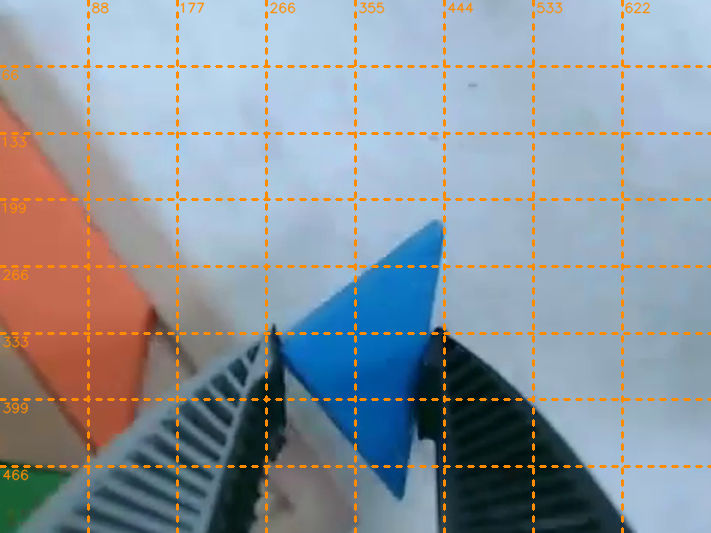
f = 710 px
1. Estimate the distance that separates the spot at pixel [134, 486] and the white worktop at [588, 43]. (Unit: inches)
Estimated: 4.8 inches.
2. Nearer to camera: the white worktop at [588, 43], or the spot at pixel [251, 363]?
That would be the spot at pixel [251, 363].
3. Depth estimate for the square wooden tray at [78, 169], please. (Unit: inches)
The camera is 5.3 inches from the square wooden tray at [78, 169].
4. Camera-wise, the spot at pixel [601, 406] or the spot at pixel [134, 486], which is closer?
It's the spot at pixel [134, 486].
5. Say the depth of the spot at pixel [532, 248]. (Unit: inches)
Depth: 6.0 inches.
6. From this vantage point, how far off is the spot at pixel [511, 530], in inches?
Looks like 3.4 inches.
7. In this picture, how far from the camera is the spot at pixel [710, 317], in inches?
I'd estimate 6.2 inches.
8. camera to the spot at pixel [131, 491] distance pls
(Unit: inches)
The spot at pixel [131, 491] sits about 3.5 inches away.
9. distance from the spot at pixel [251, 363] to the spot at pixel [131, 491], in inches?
That's roughly 1.2 inches.
